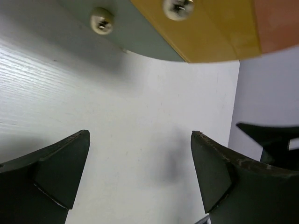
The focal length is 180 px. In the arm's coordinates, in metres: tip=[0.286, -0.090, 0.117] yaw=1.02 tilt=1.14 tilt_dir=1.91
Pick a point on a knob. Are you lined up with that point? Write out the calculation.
Knob: at (102, 21)
Spot straight below the gripper: (66, 122)
Gap right in the image ≈ -0.002 m
Gap up in the image ≈ 0.097 m
Image right, in the arm's axes = (cos(yaw), sin(yaw)) = (cos(1.02), sin(1.02)) = (0.523, 0.852)
Image up, in the arm's axes = (-sin(yaw), cos(yaw)) = (-0.852, 0.523)
Move = gap right × image right + gap up × image up = -0.002 × (0.523, 0.852) + 0.097 × (-0.852, 0.523) = (-0.084, 0.049) m
Target = tip + move = (0.286, -0.090) + (-0.084, 0.049) = (0.202, -0.041) m
Length of the move = √((-0.084)² + 0.049²) = 0.097 m
Lined up (within 0.02 m)? 0.097 ≥ 0.02, so no
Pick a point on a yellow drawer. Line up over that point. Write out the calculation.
Yellow drawer: at (210, 32)
Spot straight below the gripper: (66, 122)
Gap right in the image ≈ 0.046 m
Gap up in the image ≈ 0.084 m
Image right, in the arm's axes = (cos(yaw), sin(yaw)) = (cos(1.02), sin(1.02)) = (0.523, 0.852)
Image up, in the arm's axes = (-sin(yaw), cos(yaw)) = (-0.852, 0.523)
Move = gap right × image right + gap up × image up = 0.046 × (0.523, 0.852) + 0.084 × (-0.852, 0.523) = (-0.048, 0.083) m
Target = tip + move = (0.286, -0.090) + (-0.048, 0.083) = (0.238, -0.007) m
Length of the move = √((-0.048)² + 0.083²) = 0.096 m
Lined up before the move (within 0.02 m)? 0.096 ≥ 0.02, so no
